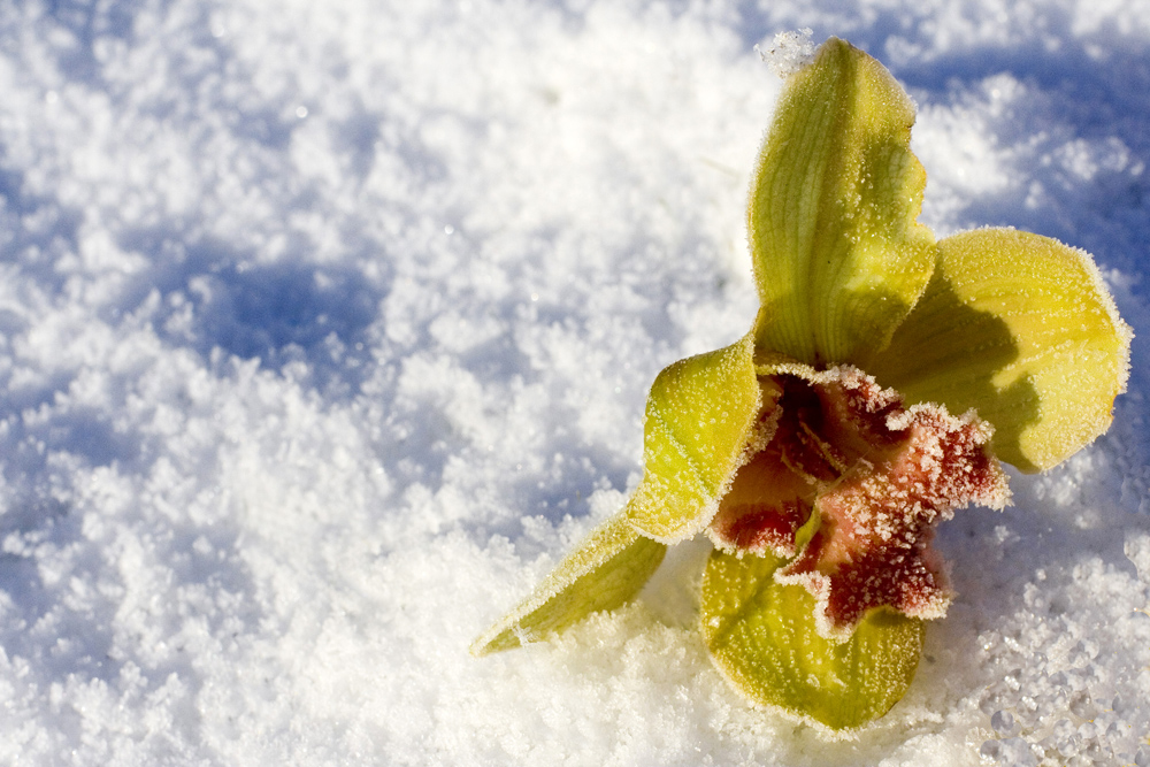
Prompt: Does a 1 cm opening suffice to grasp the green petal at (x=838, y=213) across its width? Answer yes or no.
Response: no

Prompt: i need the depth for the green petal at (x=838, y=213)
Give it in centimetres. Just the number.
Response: 16.7

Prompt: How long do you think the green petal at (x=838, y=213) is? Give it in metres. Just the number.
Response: 0.042

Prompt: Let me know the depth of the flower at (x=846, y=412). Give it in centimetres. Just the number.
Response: 17.3

